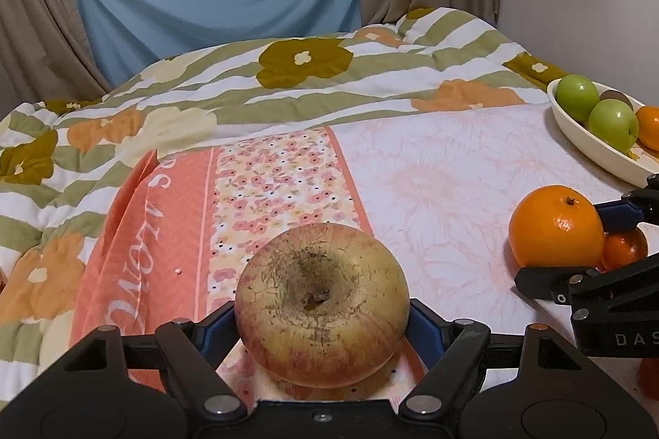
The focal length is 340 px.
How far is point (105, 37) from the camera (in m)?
1.057
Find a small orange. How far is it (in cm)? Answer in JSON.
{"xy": [557, 227], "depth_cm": 14.8}
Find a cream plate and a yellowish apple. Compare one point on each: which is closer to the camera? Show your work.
Cream plate: pixel (584, 138), depth ≈ 22.7 cm
Yellowish apple: pixel (322, 302), depth ≈ 12.1 cm
Comparison: 12.1 < 22.7
Closer: yellowish apple
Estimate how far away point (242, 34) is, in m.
1.240
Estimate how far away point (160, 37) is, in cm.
114.5
